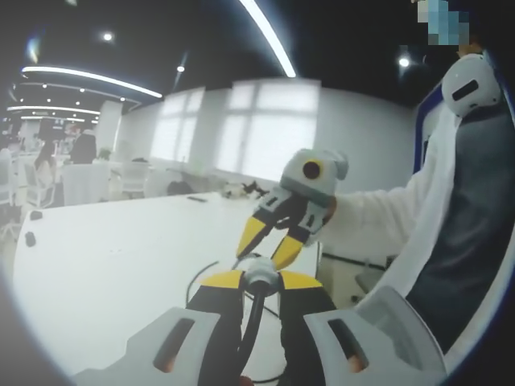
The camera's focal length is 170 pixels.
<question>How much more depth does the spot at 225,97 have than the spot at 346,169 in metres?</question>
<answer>2.55 metres.</answer>
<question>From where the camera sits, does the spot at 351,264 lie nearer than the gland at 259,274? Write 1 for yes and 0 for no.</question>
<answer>0</answer>
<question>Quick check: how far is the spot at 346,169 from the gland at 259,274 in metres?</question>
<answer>0.20 metres.</answer>
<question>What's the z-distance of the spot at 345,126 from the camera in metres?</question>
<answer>2.10 metres.</answer>
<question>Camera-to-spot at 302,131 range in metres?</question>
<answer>2.36 metres.</answer>
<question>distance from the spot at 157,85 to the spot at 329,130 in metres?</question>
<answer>4.13 metres.</answer>
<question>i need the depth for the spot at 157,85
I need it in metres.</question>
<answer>3.06 metres.</answer>
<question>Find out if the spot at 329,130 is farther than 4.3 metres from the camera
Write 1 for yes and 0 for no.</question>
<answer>0</answer>
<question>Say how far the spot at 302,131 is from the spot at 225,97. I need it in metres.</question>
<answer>1.58 metres.</answer>
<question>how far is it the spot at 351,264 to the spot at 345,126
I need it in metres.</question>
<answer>2.13 metres.</answer>
